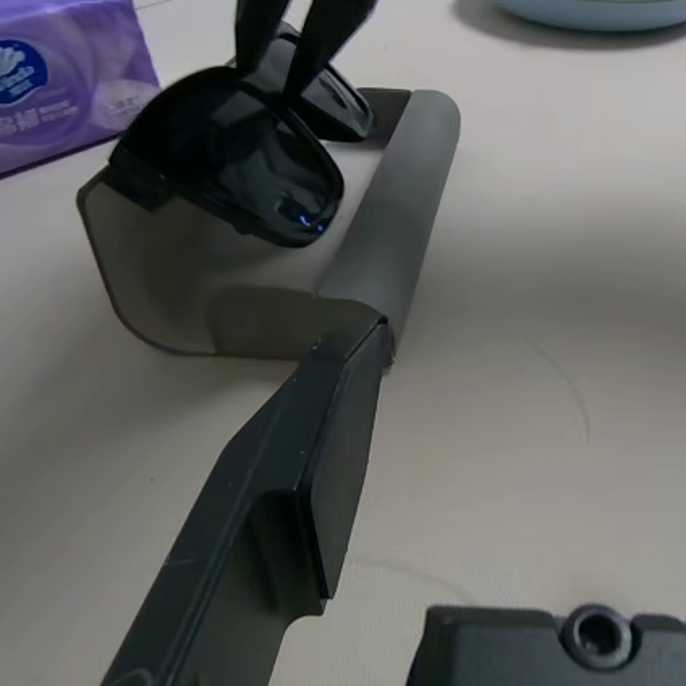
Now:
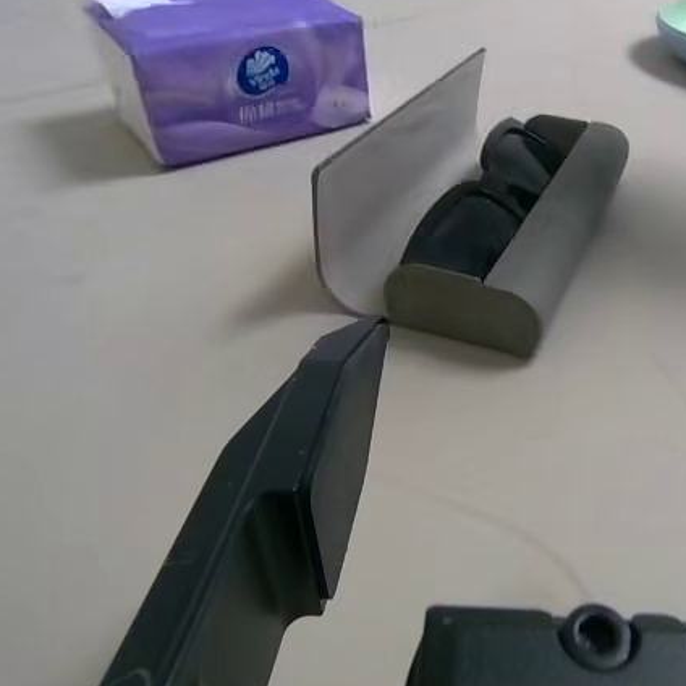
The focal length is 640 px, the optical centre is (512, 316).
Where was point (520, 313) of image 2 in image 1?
[363, 321]
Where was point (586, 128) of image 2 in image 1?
[410, 98]
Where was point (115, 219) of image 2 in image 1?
out of view
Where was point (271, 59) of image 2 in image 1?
[18, 56]
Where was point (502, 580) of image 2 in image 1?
[386, 628]
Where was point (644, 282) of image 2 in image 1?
[496, 259]
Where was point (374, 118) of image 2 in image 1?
hidden
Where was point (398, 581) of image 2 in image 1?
hidden
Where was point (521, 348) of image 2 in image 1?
[373, 358]
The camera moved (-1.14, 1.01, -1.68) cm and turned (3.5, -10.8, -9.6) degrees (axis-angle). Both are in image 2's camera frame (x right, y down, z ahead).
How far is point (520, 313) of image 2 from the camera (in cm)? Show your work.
Same point in image 1: (363, 321)
Lens distortion: small
Without the rotation = (363, 321) rotated by (-3.5, 10.8, 9.6) degrees = (484, 345)
Disparity in x = 484 − 520 = -36 px
Pixels from centre = 484 − 512 = -28 px
Depth = (focal length × move right − pixels from centre × move ahead) ÷ disparity = (640 × (-1.14) − (-28) × (-1.68)) ÷ (-36) = (-729.6 − 47.04) ÷ (-36) = -776.64 ÷ (-36) = 21.6 cm
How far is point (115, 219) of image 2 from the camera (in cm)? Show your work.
Same point in image 1: out of view, so can't triangulate
Depth by eye ≈ 29.0 cm
